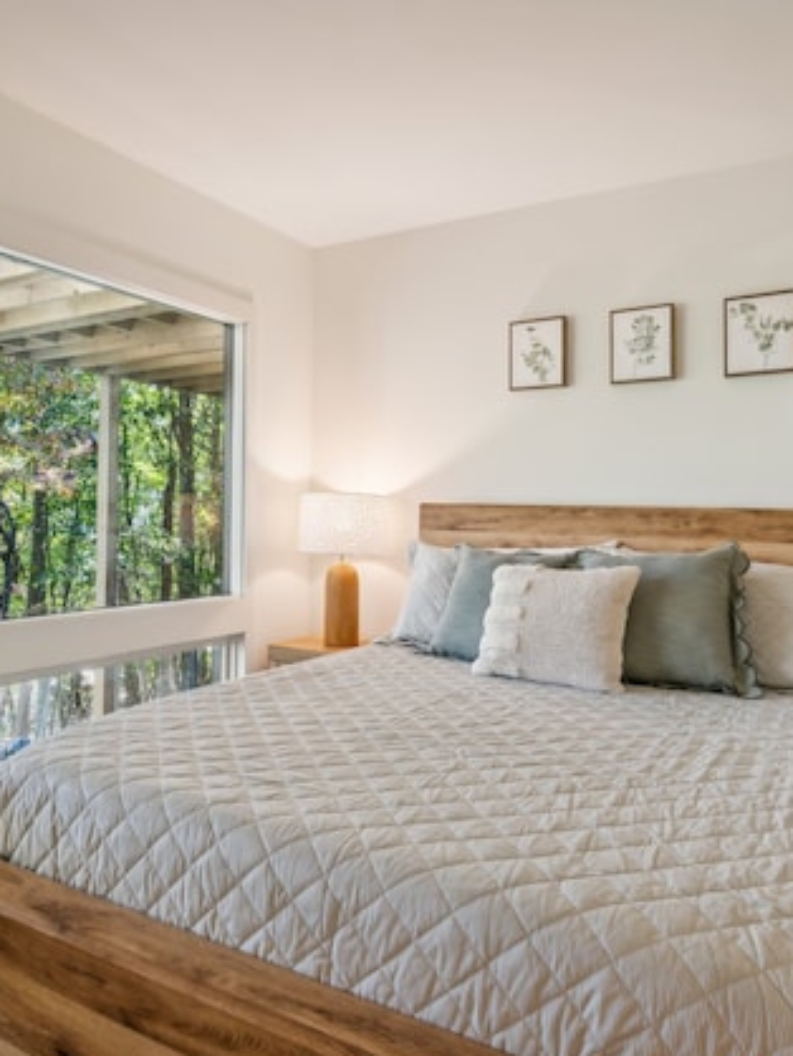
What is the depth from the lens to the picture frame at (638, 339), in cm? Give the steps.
Opposite edges: (642, 305), (642, 382)
Actual span across the view ≈ 28.3 cm
Span in pixels = 382 - 305 = 77 px
Focal length ≈ 810 px
Depth = focal length · actual span / span in pixels = 810 · 28.3 / 77 = 297.7 cm
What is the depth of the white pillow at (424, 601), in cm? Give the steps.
Opposite edges: (438, 545), (412, 645)
Actual span across the view ≈ 37.2 cm
Span in pixels = √((438 - 412)² + (645 - 545)²) = 103 px
Depth = focal length · actual span / span in pixels = 810 · 37.2 / 103 = 292.5 cm
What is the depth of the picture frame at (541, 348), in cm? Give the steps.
Opposite edges: (538, 317), (538, 389)
Actual span across the view ≈ 28.6 cm
Span in pixels = 389 - 317 = 72 px
Depth = focal length · actual span / span in pixels = 810 · 28.6 / 72 = 321.8 cm
